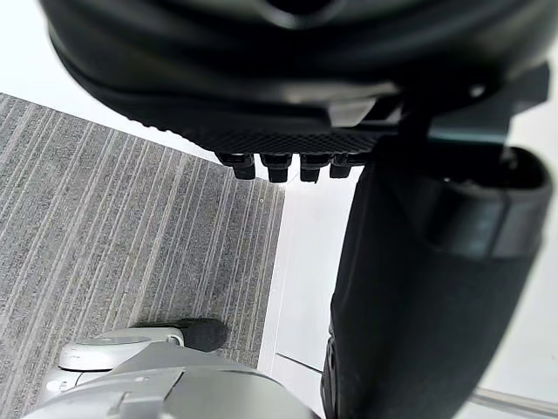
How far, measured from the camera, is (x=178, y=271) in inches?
23.42

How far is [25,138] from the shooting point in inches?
21.51

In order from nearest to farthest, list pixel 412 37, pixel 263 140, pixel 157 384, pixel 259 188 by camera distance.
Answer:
pixel 412 37, pixel 263 140, pixel 157 384, pixel 259 188

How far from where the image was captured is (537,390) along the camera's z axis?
0.497 feet

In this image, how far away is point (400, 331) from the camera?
4.9 centimetres

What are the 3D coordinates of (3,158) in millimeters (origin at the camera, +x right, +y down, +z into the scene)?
(-589, -124, 521)

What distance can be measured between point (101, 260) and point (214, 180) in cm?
30.3

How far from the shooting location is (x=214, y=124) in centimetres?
5.9

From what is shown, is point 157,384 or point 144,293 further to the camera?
point 144,293

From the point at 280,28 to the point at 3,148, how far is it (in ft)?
2.533

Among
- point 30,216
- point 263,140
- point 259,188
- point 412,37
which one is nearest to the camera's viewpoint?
point 412,37

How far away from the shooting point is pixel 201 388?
0.103 meters

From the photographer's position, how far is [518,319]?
174mm

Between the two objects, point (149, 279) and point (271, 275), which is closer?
point (149, 279)

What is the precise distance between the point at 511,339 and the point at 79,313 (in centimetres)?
65.8

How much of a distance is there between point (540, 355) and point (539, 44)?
19.4cm

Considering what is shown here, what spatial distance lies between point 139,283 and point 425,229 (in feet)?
2.090

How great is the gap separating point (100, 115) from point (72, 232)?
265 mm

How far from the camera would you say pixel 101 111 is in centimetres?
57.4

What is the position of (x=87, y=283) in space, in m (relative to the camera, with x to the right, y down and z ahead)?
(-0.411, 0.127, 0.524)

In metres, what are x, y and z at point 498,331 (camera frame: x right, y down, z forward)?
(0.036, 0.020, 0.047)

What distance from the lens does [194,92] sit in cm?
5.2

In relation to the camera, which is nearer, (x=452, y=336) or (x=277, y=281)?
(x=452, y=336)
